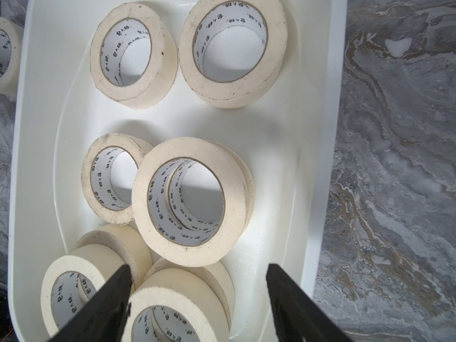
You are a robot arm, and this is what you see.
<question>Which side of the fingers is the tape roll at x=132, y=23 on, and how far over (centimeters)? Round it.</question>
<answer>9 cm to the left</answer>
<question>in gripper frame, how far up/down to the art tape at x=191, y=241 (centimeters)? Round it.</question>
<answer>6 cm down</answer>
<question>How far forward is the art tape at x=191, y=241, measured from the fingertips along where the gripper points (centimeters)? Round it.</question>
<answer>roughly 8 cm</answer>
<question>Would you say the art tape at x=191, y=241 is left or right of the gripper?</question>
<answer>left</answer>
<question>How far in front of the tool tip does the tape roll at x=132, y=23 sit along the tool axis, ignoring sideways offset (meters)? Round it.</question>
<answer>roughly 0.24 m</answer>
